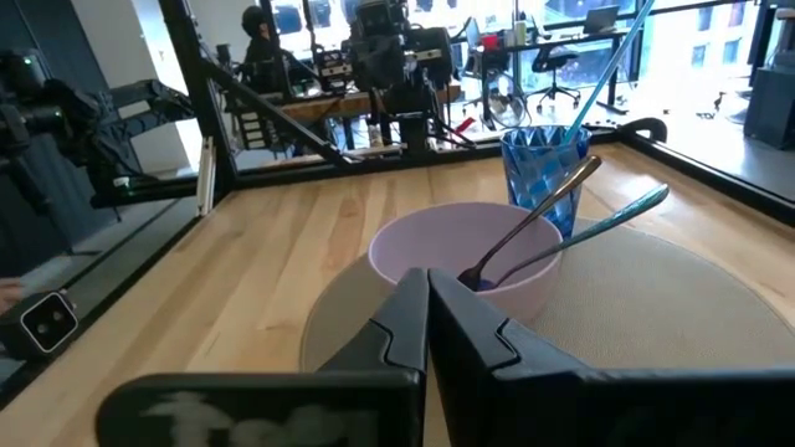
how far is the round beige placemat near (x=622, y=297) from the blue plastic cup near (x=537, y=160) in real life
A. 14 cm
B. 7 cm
A
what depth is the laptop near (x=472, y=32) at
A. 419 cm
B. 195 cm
A
